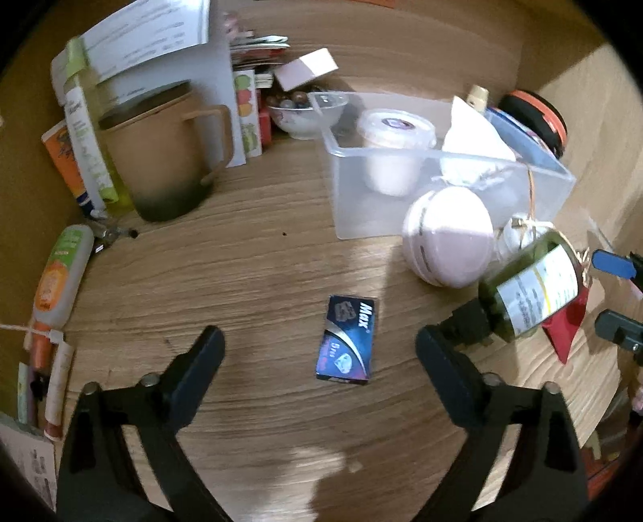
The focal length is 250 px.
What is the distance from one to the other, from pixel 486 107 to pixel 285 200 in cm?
44.1

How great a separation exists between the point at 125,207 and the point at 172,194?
0.093 m

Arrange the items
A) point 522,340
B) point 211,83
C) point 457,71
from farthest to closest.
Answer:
point 457,71
point 211,83
point 522,340

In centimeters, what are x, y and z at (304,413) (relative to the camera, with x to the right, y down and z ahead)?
(-0.9, 7.8, 10.7)

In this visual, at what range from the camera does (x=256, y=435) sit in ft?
0.322

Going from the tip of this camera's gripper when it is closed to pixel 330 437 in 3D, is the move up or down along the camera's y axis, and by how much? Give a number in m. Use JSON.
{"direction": "down", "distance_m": 0.053}

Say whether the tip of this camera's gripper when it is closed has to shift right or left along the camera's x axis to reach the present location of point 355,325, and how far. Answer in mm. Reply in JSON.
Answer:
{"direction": "right", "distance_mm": 19}

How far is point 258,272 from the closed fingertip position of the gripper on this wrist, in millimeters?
60

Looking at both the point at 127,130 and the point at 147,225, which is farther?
the point at 147,225

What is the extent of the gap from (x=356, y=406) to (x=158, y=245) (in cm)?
19.5

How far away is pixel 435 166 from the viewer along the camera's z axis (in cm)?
13.4

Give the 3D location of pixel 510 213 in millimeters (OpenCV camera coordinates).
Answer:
(177, -43, 179)

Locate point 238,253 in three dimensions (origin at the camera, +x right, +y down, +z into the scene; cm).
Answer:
(-6.1, -0.4, 17.5)

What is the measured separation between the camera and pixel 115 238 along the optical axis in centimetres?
18.4

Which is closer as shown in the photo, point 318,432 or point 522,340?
point 318,432

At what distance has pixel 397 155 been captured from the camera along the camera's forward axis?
126 mm

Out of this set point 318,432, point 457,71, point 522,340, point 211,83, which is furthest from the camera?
point 457,71

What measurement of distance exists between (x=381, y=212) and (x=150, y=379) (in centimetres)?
16.1

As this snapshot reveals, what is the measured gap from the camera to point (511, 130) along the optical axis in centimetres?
24.2

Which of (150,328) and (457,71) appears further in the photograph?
(457,71)

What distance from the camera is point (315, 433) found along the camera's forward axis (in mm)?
100

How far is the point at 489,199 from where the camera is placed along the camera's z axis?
16.3cm

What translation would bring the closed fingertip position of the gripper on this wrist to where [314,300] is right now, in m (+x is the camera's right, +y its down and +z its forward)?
(-0.004, -0.009, 0.020)

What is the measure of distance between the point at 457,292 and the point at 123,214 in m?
0.325

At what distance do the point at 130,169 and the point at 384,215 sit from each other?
0.204 m

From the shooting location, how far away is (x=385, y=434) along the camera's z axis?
0.322ft

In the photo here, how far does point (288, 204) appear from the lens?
0.210m
